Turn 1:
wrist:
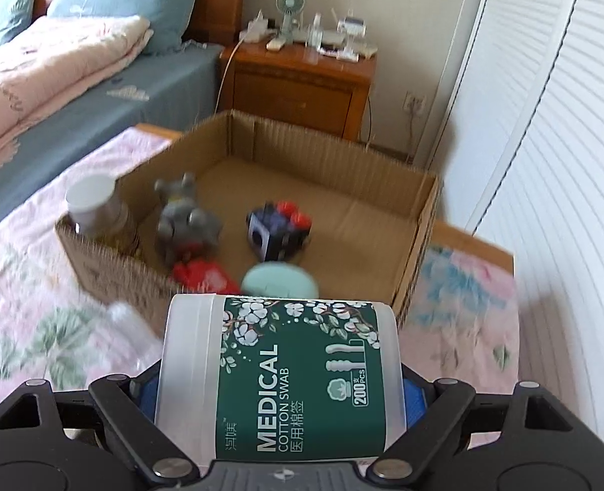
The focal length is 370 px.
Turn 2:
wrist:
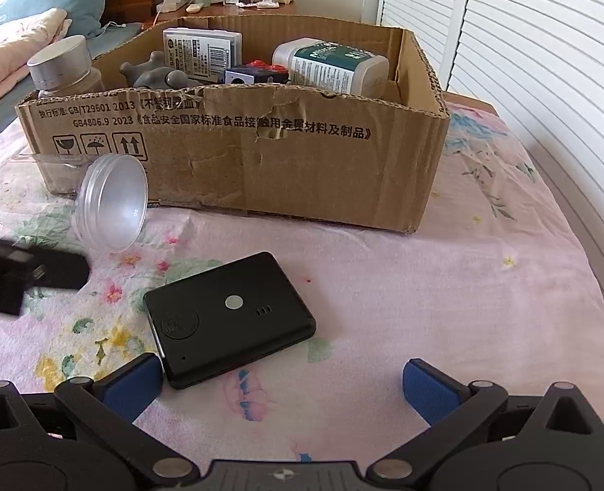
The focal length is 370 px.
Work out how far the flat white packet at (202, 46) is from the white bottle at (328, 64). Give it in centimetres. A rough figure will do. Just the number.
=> 12
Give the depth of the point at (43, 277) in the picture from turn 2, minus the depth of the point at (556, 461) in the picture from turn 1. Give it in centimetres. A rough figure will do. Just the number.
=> 7
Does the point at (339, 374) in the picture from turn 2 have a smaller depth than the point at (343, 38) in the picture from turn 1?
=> Yes
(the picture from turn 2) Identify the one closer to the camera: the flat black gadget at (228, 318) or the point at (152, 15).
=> flat black gadget at (228, 318)
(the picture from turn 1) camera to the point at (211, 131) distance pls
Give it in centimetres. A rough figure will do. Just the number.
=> 39
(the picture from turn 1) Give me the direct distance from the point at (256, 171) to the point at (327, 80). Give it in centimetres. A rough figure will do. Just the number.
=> 75
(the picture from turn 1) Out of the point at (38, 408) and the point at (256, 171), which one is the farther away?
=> point at (256, 171)
